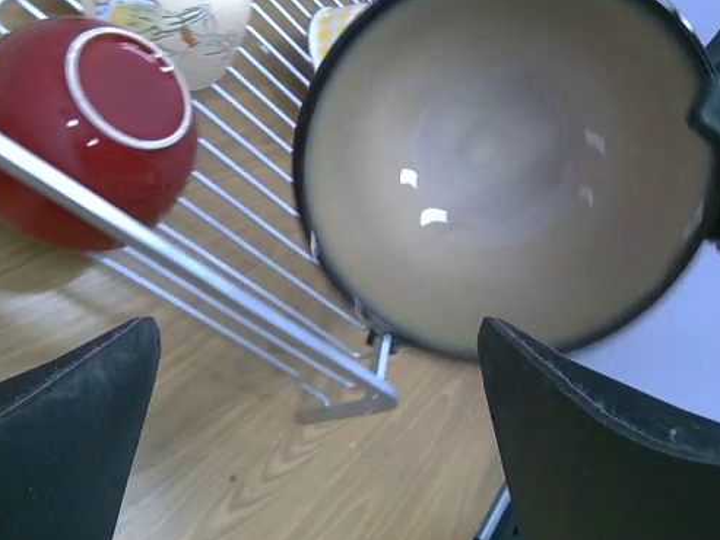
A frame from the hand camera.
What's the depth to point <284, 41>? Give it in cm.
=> about 51.4 cm
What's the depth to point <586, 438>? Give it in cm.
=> about 8.7 cm
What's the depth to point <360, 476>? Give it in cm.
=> about 44.4 cm
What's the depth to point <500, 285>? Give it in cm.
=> about 19.0 cm
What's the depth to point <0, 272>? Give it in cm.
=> about 29.1 cm
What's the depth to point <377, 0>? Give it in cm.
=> about 15.2 cm
